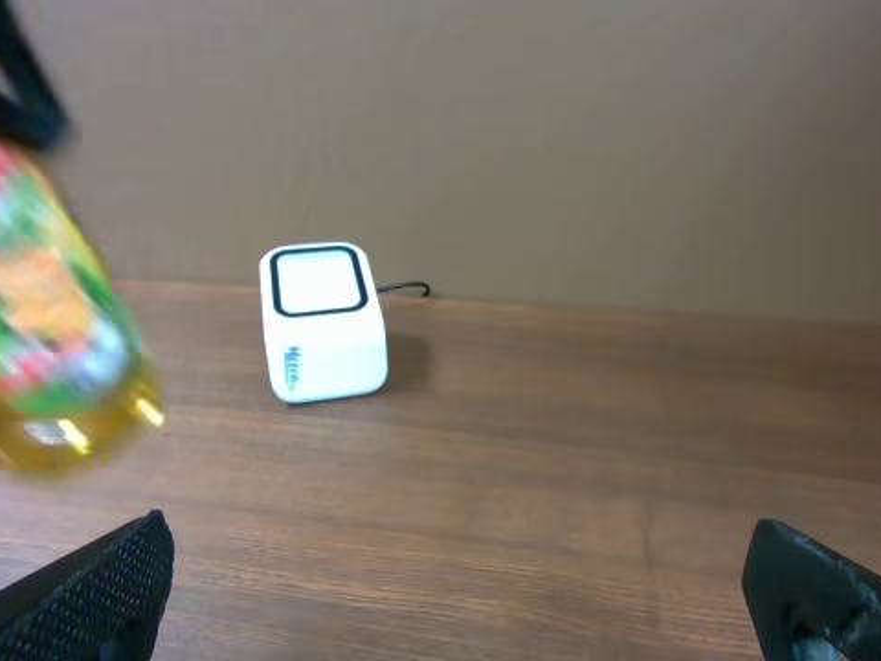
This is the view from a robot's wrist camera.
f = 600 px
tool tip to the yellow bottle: 16.6 cm
